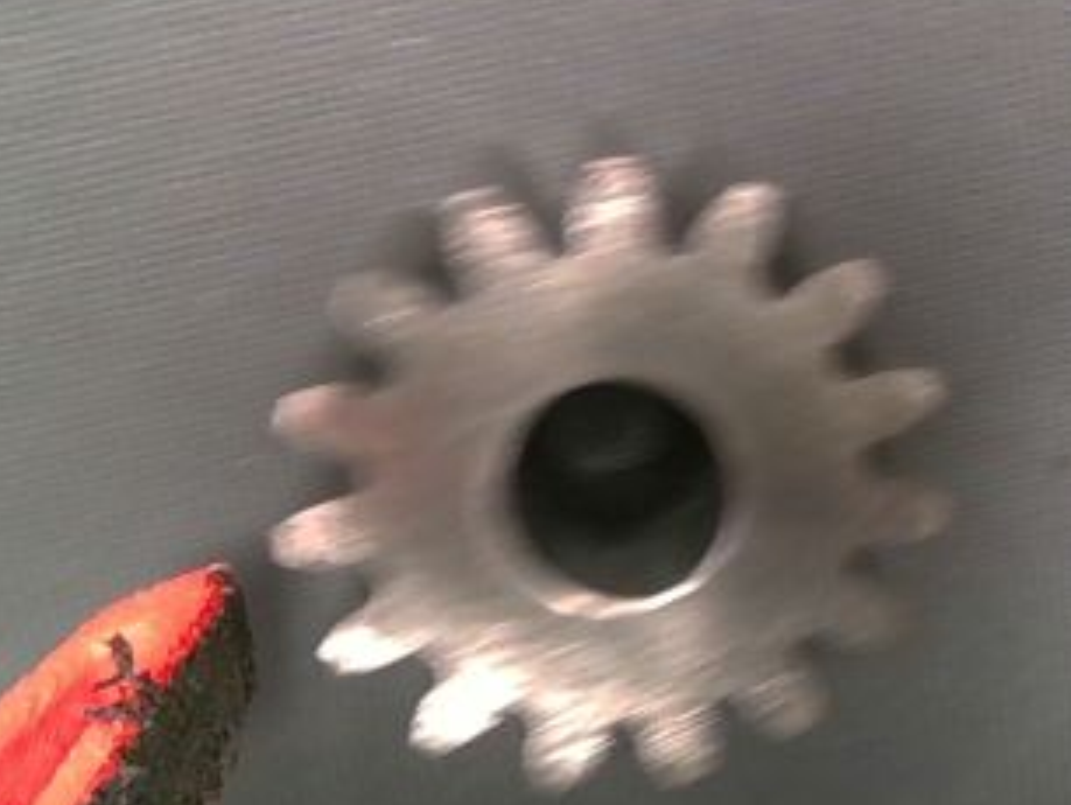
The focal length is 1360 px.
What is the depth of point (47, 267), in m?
0.103
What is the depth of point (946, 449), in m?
0.112
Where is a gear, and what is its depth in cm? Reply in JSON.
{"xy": [691, 330], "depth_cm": 8.4}
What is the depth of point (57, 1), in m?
0.099
